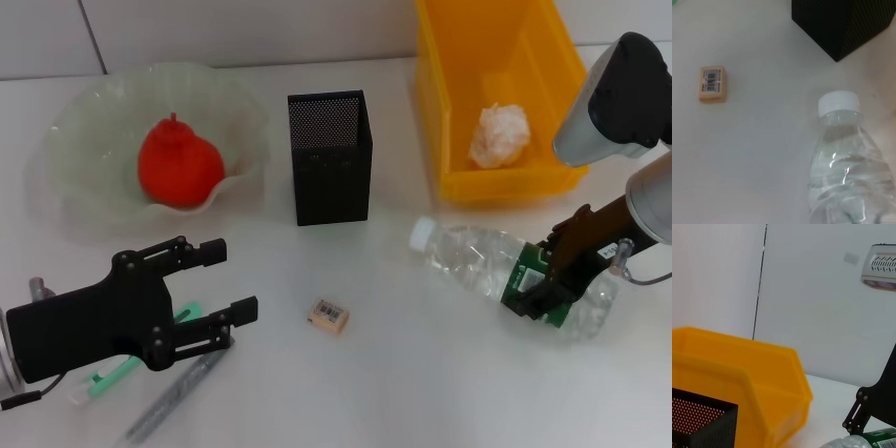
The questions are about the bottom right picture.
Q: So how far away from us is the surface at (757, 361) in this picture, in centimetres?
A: 55.1 centimetres
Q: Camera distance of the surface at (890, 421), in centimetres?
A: 39.5 centimetres
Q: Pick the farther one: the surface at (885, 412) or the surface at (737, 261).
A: the surface at (737, 261)
